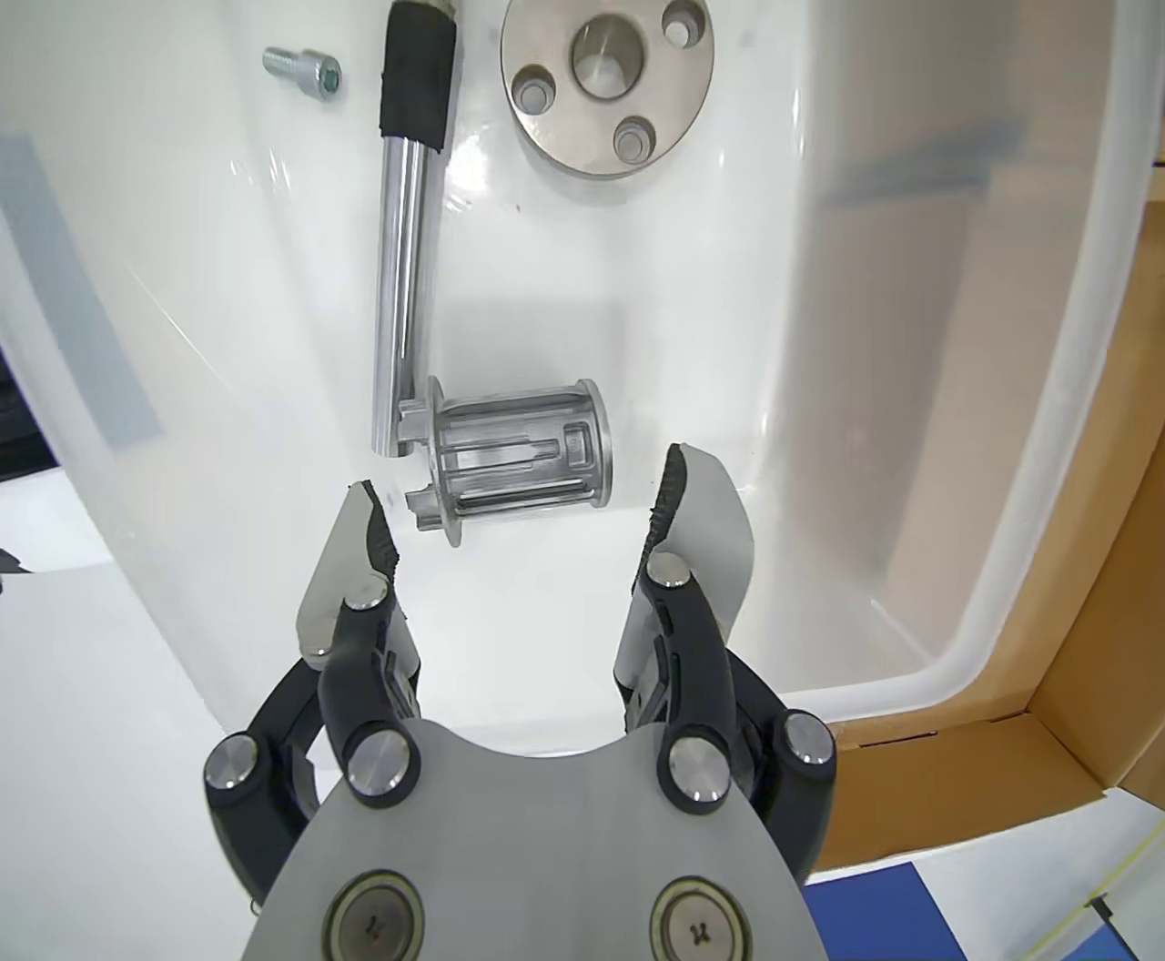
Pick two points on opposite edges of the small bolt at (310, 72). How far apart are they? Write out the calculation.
True size ≈ 2.3 cm
Edges: (263, 53), (340, 84)
Apparent size = √((340 − 263)² + (84 − 53)²) = 83 px
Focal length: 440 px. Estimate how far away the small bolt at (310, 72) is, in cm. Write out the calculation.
Distance = focal length × true size / apparent size = 440 × 2.3 / 83 = 12.2 cm
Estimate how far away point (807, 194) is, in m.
0.144
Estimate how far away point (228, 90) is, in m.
0.124
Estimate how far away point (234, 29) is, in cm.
11.7
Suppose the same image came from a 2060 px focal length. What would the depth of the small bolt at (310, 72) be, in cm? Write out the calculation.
Distance = focal length × true size / apparent size = 2060 × 2.3 / 83 = 57.1 cm
